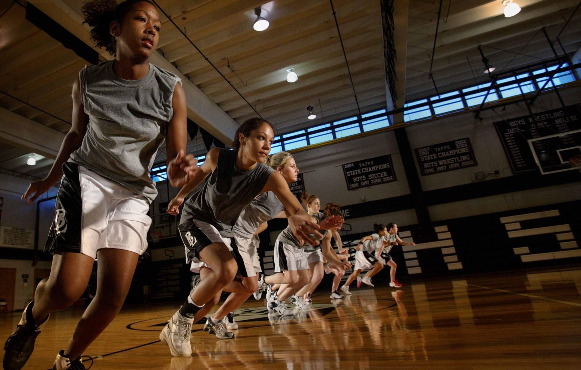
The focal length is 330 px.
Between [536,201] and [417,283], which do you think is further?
[536,201]

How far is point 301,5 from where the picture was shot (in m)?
6.26

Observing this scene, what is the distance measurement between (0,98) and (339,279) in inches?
338

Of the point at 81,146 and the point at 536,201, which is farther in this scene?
the point at 536,201

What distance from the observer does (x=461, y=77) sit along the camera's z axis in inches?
394

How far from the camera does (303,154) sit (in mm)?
11154

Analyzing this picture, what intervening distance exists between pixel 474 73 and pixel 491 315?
980 centimetres

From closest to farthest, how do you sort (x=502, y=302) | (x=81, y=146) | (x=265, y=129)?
1. (x=81, y=146)
2. (x=265, y=129)
3. (x=502, y=302)

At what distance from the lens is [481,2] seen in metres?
7.05

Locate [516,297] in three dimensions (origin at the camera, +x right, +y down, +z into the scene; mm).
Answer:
(1749, 880, 2587)

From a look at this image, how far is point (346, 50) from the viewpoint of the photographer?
25.7 feet

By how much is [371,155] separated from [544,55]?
17.2 ft

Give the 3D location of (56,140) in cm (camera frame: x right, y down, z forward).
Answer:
(-634, -120, 860)

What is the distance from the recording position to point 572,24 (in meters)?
8.44

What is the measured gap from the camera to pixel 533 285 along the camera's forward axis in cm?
367

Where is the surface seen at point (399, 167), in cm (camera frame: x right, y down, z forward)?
(331, -52, 1017)

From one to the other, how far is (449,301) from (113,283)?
281 centimetres

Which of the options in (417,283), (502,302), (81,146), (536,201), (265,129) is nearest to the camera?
(81,146)

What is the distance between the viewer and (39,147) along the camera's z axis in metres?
8.07

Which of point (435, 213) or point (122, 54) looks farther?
point (435, 213)

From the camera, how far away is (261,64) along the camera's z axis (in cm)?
769

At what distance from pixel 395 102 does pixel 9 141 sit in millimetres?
9609

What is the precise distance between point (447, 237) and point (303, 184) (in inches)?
177
